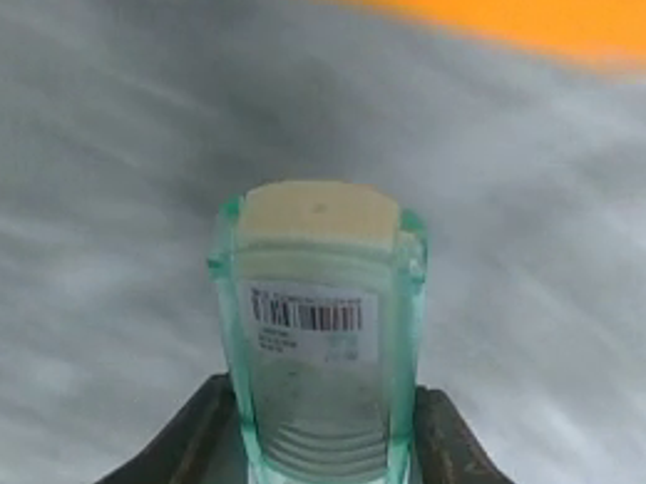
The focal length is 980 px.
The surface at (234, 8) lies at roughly 12.8 cm from the camera.
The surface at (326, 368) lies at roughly 12.4 cm from the camera.
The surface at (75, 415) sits 17.9 cm from the camera.
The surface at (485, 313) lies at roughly 18.3 cm from the camera.
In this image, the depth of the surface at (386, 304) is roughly 11.7 cm.
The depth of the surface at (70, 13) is 12.4 cm.
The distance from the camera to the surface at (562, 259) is 17.7 cm.
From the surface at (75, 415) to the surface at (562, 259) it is 9.4 cm.
